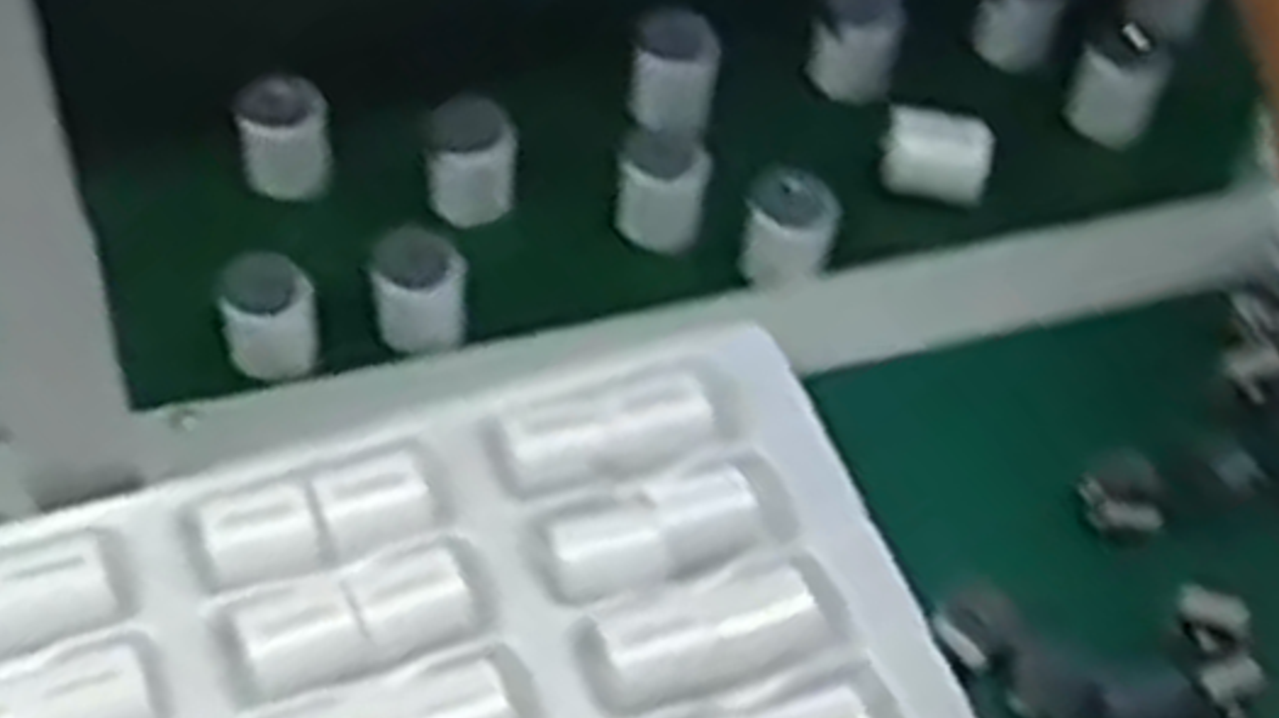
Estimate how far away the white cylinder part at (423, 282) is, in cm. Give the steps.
Edge pixels: (412, 224), (412, 356)
Physical size ≈ 4.8 cm
Size in the image = 356 − 224 = 132 px
Focal length ≈ 1880 px
Depth = focal length × physical size ÷ size in the image = 1880 × 4.8 ÷ 132 = 68.4 cm
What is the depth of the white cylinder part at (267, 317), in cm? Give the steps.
Edge pixels: (265, 250), (265, 384)
Physical size ≈ 4.8 cm
Size in the image = 384 − 250 = 134 px
Depth = focal length × physical size ÷ size in the image = 1880 × 4.8 ÷ 134 = 67.3 cm
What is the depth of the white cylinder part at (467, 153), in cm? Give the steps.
Edge pixels: (471, 93), (471, 229)
Physical size ≈ 5.2 cm
Size in the image = 229 − 93 = 136 px
Depth = focal length × physical size ÷ size in the image = 1880 × 5.2 ÷ 136 = 71.9 cm
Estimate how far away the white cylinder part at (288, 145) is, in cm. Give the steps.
Edge pixels: (284, 74), (284, 202)
Physical size ≈ 4.9 cm
Size in the image = 202 − 74 = 128 px
Depth = focal length × physical size ÷ size in the image = 1880 × 4.9 ÷ 128 = 72.0 cm
